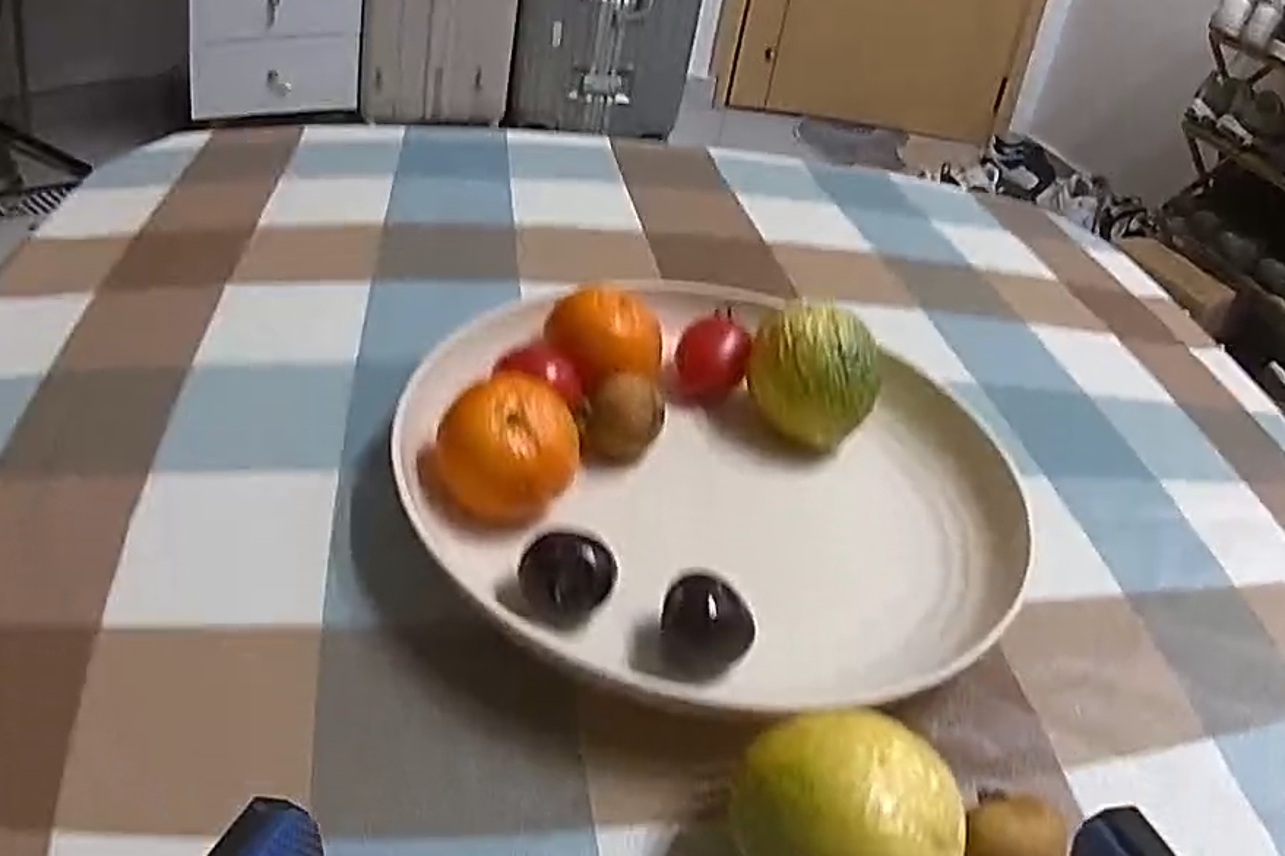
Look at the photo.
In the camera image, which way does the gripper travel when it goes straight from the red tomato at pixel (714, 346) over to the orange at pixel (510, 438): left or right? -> Left.
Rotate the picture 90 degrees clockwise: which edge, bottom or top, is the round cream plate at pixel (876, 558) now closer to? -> Bottom.
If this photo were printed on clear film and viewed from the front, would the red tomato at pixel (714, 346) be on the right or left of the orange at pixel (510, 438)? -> Right.
